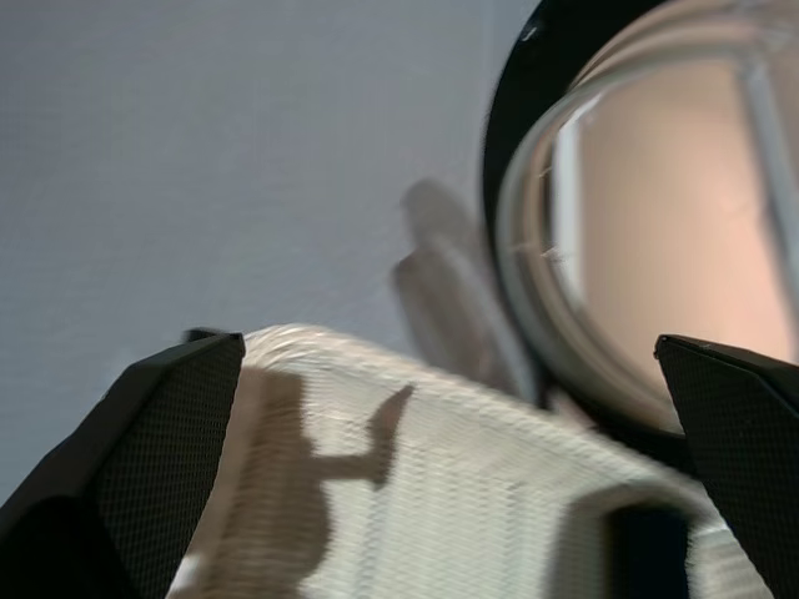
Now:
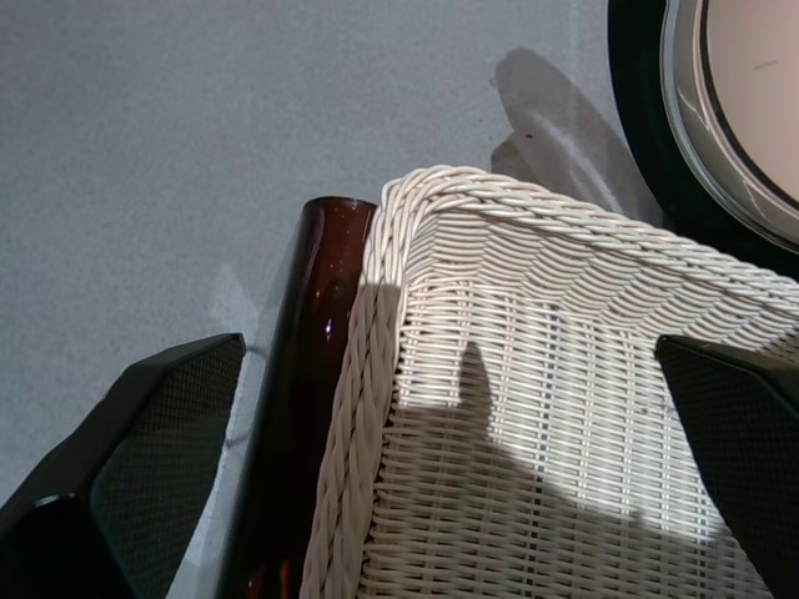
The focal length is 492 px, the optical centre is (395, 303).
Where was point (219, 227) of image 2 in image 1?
[122, 310]
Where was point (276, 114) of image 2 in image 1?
[197, 210]
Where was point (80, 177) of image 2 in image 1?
out of view
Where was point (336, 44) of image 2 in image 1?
[263, 154]
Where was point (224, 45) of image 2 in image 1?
[156, 142]
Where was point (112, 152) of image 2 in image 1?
[25, 227]
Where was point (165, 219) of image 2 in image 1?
[68, 296]
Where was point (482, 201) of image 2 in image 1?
[323, 352]
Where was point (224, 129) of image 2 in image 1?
[143, 217]
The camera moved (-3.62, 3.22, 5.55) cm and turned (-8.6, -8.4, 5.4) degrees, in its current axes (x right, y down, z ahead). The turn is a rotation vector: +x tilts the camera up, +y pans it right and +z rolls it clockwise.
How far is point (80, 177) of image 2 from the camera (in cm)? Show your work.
Same point in image 1: out of view, so can't triangulate
Depth ≈ 54.6 cm
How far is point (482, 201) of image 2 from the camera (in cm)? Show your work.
Same point in image 1: (323, 352)
Lens distortion: small
With the camera's turn undone = (323, 352) rotated by (8.6, 8.4, -5.4) degrees = (397, 281)
Disparity in x = 397 - 482 = -85 px
Pixels from centre = 397 - 395 = 2 px
Depth = (focal length · move right - pixels from centre · move ahead) / disparity = (492 · (-3.62) - 2 · 5.55) / (-85) = (-1781.04 - 11.1) / (-85) = -1792.14 / (-85) = 21.1 cm
